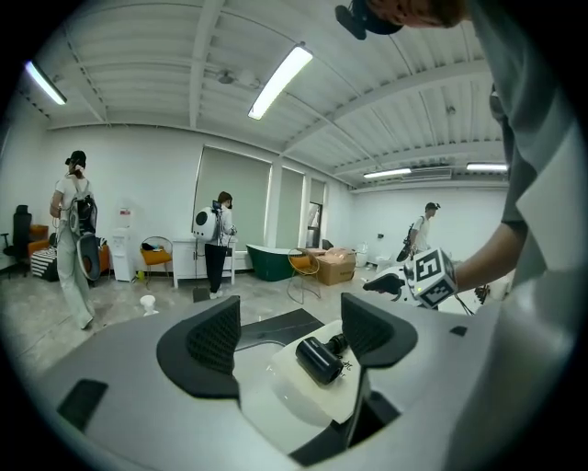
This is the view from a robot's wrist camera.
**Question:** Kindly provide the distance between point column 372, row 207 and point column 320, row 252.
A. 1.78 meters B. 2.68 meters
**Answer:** B.

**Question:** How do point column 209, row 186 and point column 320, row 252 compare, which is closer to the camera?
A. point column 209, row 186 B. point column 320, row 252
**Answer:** A.

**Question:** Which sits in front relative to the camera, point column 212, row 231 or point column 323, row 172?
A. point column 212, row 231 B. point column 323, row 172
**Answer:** A.

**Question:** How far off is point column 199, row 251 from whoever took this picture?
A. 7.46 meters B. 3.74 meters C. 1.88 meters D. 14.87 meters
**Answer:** C.

